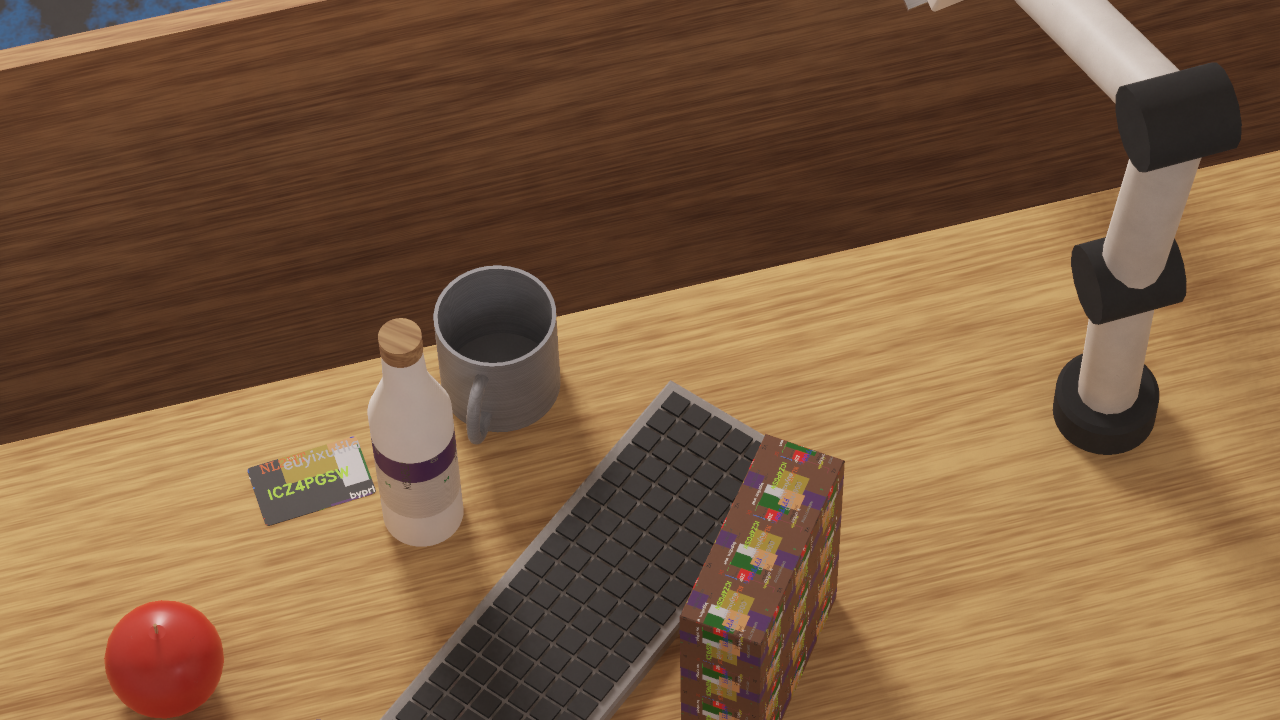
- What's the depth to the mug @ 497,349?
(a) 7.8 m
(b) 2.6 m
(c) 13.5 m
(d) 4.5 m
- b
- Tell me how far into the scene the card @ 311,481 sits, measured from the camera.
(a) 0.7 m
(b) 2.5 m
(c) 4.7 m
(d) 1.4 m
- b
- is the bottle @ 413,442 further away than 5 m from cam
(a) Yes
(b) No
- b
